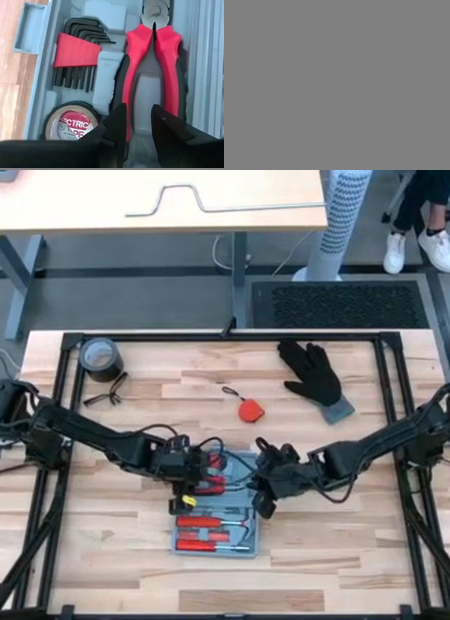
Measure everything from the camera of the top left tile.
<question>What is the Euclidean distance from the gripper fingertips to the tape roll at (71, 123)? Measure in centimeters. Just the number.</question>
<answer>5.5</answer>
